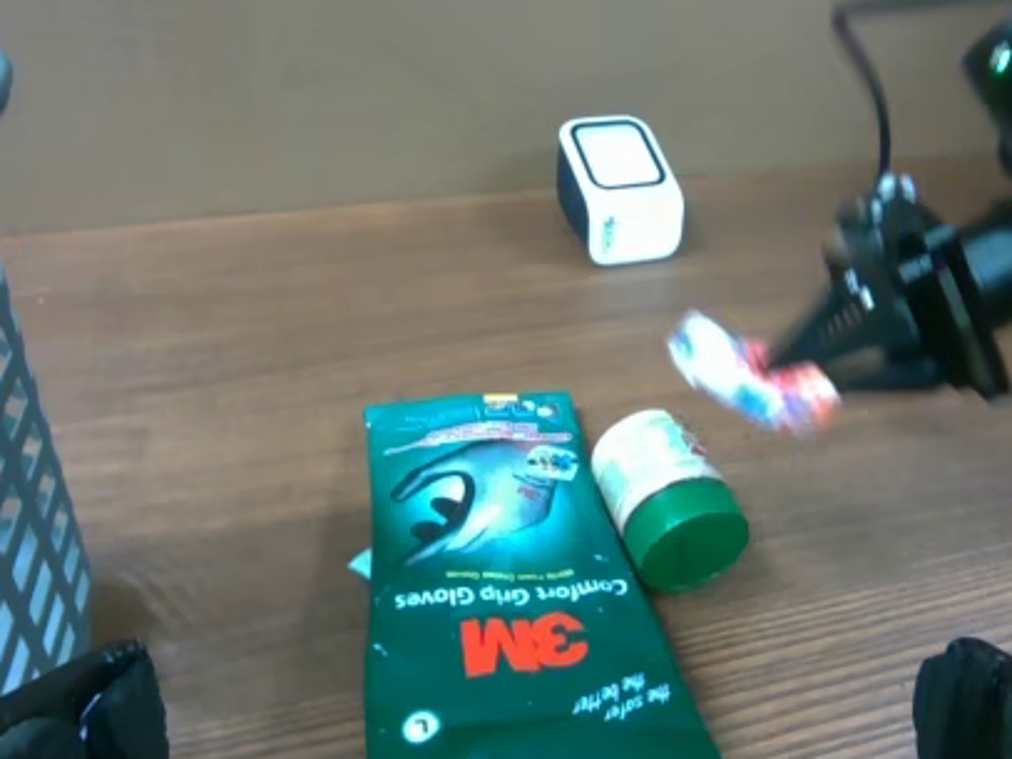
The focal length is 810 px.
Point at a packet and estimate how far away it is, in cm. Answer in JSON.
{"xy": [530, 703], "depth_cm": 34.0}
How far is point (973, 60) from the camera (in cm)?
38.0
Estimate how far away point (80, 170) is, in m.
0.680
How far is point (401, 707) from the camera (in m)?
0.333
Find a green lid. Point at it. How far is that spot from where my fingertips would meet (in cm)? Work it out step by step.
Where the fingertips would meet: at (544, 682), depth ≈ 9.5 cm
Green lid: at (685, 533), depth ≈ 42.1 cm
Forward = object depth − fingertip depth = 42.1 − 9.5 = 32.6 cm
Right of the fingertips ≈ 7.0 cm
Down from the fingertips ≈ 3.8 cm
Distance = √(forward² + right² + down²) = √(32.6² + 7.0² + 3.8²) = 33.6 cm
